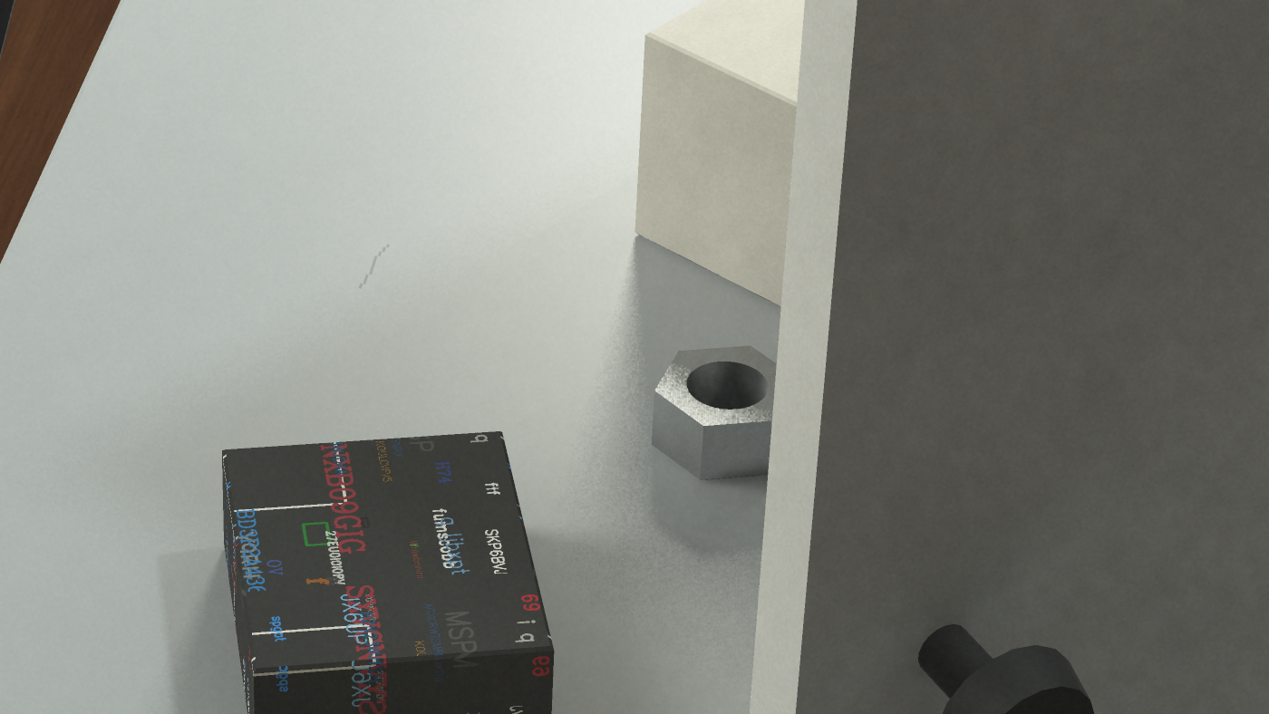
<question>Hey, which is nearer the camera, the surface at (759, 683) or the nut near (716, 411)?</question>
<answer>surface at (759, 683)</answer>
<question>what depth is the box near (384, 579) at
Report lengths in inches.</question>
<answer>35.8</answer>
<question>depth check: the surface at (674, 2) vs the surface at (359, 595), which is farther</question>
<answer>surface at (674, 2)</answer>
<question>Distance between the box near (384, 579) and the nut near (716, 411) please
Report lengths in inches.</question>
<answer>4.6</answer>
